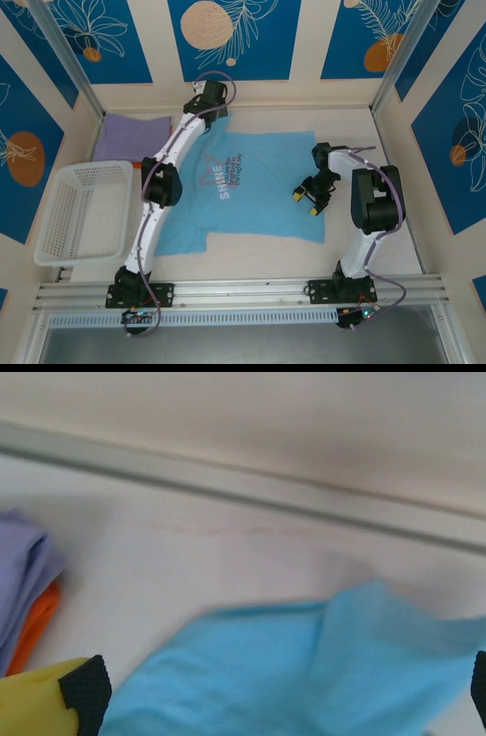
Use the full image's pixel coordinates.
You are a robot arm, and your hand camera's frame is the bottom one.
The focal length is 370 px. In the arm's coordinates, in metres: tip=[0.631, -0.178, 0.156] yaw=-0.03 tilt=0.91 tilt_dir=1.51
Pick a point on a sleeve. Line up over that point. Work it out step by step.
Sleeve: at (357, 670)
Spot straight below the gripper: (282, 700)
Offset right in the picture ≈ 0.044 m
Offset up in the picture ≈ 0.016 m
Picture right, in the arm's axes = (cos(yaw), sin(yaw)) = (cos(-0.03), sin(-0.03)) = (1.000, -0.030)
Picture up, in the arm's axes = (-sin(yaw), cos(yaw)) = (0.030, 1.000)
Move = offset right · picture right + offset up · picture up = 0.044 · (1.000, -0.030) + 0.016 · (0.030, 1.000) = (0.044, 0.015) m
Target = tip + move = (0.631, -0.178) + (0.044, 0.015) = (0.675, -0.163) m
Length of the move = √(0.044² + 0.015²) = 0.046 m
Lined up before moving (within 0.02 m)? 0.046 ≥ 0.02, so no
